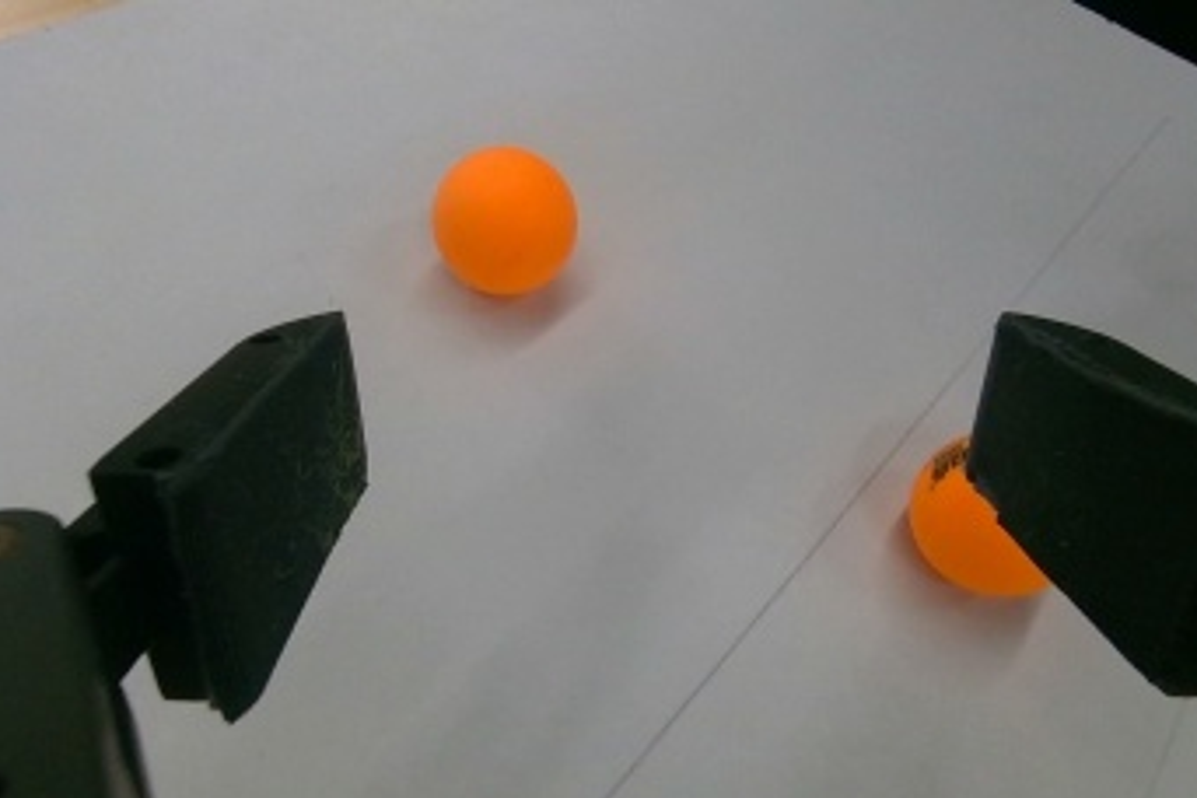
1. Give me the width of the orange ball at pixel <502, 201>, please. Answer in a sentence.
A grasp on the orange ball at pixel <502, 201> requires a jaw opening of about 3.7 cm.
2. Quick one: depth of the orange ball at pixel <502, 201>? Answer in a sentence.
The orange ball at pixel <502, 201> has a depth from the camera of 19.6 cm.
